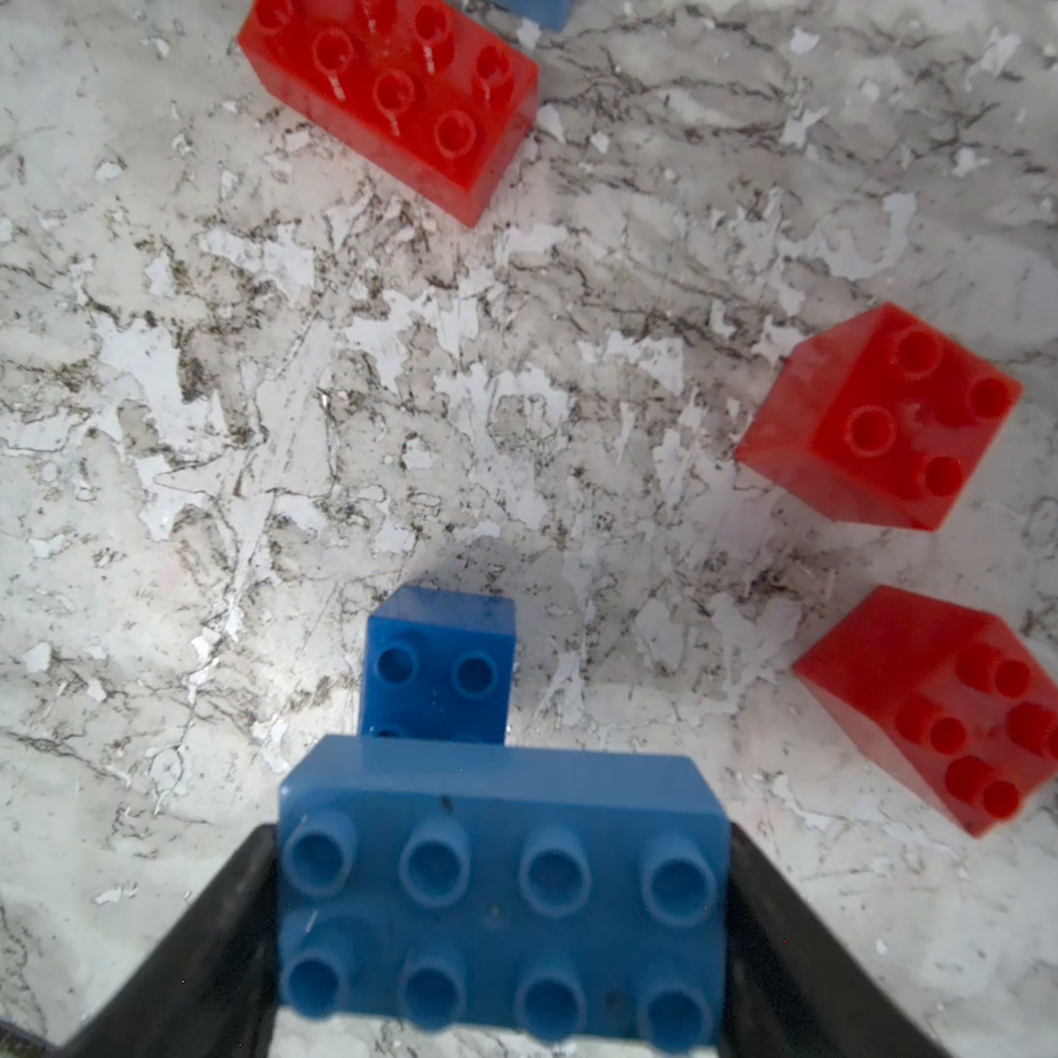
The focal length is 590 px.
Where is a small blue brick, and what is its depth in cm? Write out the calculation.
Pixel: (443, 637)
Edge pixels: (365, 658), (512, 670)
Apparent span = √((512 - 365)² + (670 - 658)²) = 147 px
Real span ≈ 2.8 cm
Depth = focal length · real span / apparent span = 590 · 2.8 / 147 = 11.2 cm
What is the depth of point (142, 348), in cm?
16.1
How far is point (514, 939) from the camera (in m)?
0.073
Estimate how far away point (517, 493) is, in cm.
15.9
